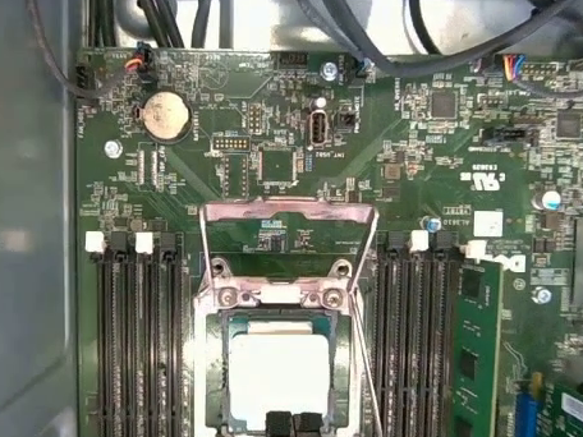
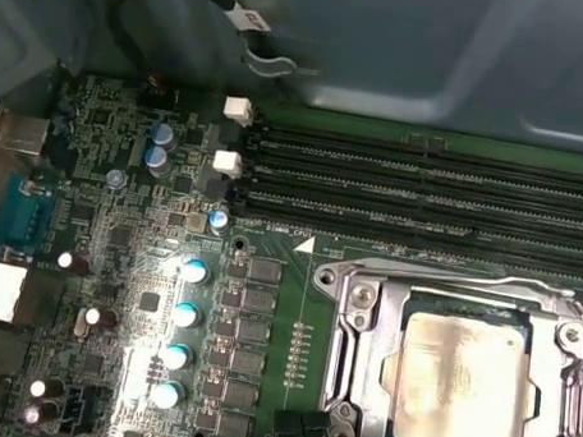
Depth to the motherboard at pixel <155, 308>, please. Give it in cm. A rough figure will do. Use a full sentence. The distance from the camera to the motherboard at pixel <155, 308> comes out to 17 centimeters.
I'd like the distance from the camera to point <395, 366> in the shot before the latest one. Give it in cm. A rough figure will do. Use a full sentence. The distance between the lens and point <395, 366> in the shot before the latest one is 23 centimeters.
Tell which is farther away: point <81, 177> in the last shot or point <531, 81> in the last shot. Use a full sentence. In terms of distance to the camera, between point <81, 177> in the last shot and point <531, 81> in the last shot the larger belongs to point <81, 177> in the last shot.
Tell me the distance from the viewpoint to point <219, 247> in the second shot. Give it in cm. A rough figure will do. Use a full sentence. From the lens, point <219, 247> in the second shot is about 18 centimeters away.
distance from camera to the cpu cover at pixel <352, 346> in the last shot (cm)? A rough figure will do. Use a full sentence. The distance from the camera to the cpu cover at pixel <352, 346> in the last shot comes out to 17 centimeters.
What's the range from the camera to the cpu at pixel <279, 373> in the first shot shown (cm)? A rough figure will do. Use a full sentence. The camera is separated from the cpu at pixel <279, 373> in the first shot shown by 22 centimeters.
